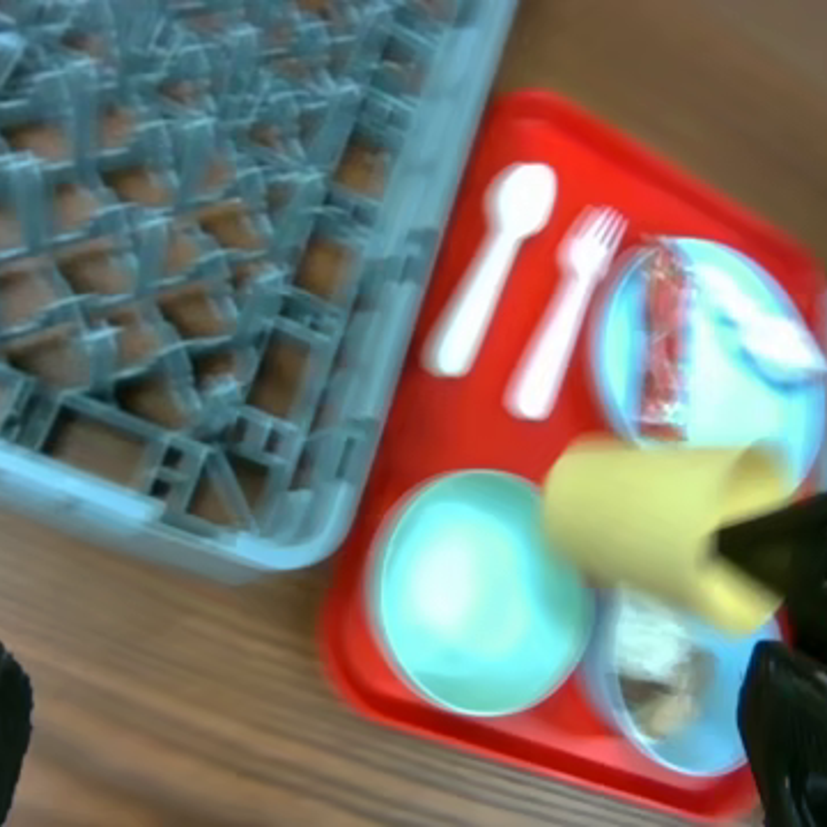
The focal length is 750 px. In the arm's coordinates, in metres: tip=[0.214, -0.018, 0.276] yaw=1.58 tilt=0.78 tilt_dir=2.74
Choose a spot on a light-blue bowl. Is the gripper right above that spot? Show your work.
Light-blue bowl: pixel (478, 600)
Going straight down, the gripper lands at: (162, 616)
Gap right in the image ≈ 0.168 m
Gap up in the image ≈ 0.008 m
Image right, in the arm's axes = (cos(yaw), sin(yaw)) = (cos(1.58), sin(1.58)) = (-0.009, 1.000)
Image up, in the arm's axes = (-sin(yaw), cos(yaw)) = (-1.000, -0.009)
Move = gap right × image right + gap up × image up = 0.168 × (-0.009, 1.000) + 0.008 × (-1.000, -0.009) = (-0.010, 0.168) m
Goal = tip + move = (0.214, -0.018) + (-0.010, 0.168) = (0.204, 0.150) m
Length of the move = √((-0.010)² + 0.168²) = 0.168 m
Lined up (within 0.02 m)? 0.168 ≥ 0.02, so no
